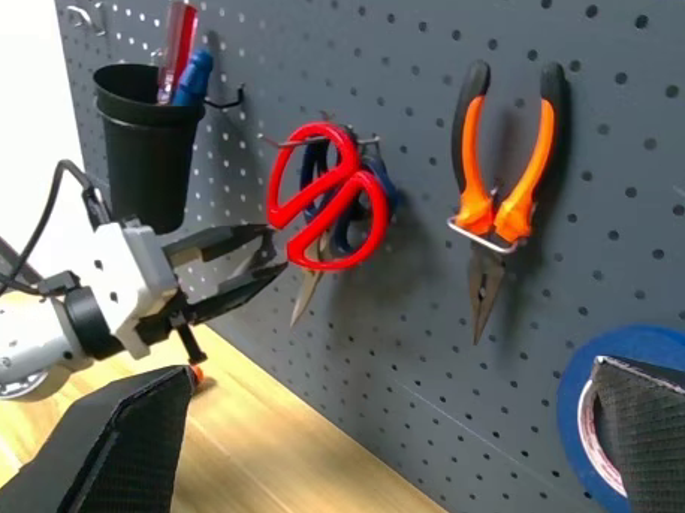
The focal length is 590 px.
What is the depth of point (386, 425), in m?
0.518
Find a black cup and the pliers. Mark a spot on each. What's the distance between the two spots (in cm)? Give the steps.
Black cup: at (148, 136), depth: about 42.7 cm
Pliers: at (501, 229), depth: about 32.5 cm
Difference in the image plane: about 24.4 cm
Depth difference = 42.7 - 32.5 = 10.2 cm
Distance = sqrt(difference in the image plane^2 + depth difference^2) = sqrt(24.4^2 + 10.2^2) = 26.4 cm
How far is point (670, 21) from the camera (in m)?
0.256
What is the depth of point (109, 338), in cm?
36.7
